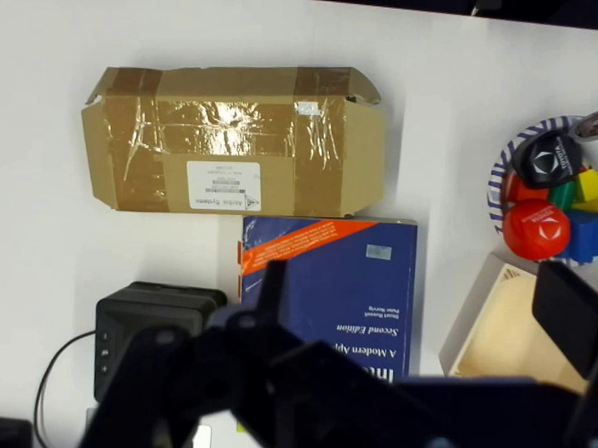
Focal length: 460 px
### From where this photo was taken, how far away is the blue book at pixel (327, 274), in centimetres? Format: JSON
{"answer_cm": 48.7}

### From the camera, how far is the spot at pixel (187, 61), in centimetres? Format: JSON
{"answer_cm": 52.7}

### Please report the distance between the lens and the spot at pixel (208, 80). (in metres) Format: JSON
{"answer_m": 0.458}

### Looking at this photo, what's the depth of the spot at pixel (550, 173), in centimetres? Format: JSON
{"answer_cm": 41.2}

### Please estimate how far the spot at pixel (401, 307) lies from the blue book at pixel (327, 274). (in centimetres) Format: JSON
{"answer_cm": 8.5}

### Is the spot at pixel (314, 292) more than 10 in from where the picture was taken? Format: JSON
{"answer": true}

